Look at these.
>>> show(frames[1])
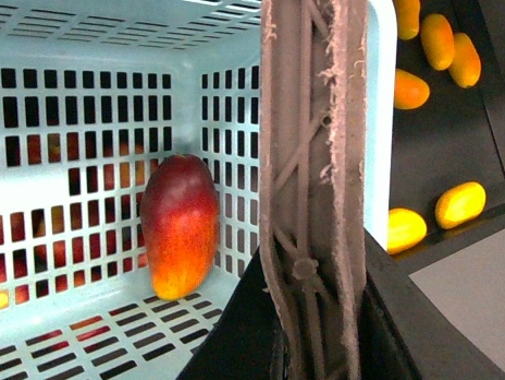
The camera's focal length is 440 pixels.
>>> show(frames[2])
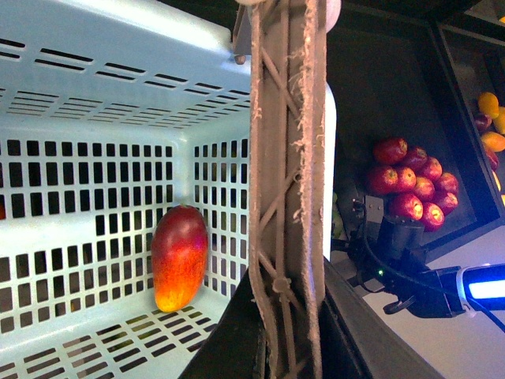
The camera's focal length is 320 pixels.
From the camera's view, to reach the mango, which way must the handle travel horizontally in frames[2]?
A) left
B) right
A
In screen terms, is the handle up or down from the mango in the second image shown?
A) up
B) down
A
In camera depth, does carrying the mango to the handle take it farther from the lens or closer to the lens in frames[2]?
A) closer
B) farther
A
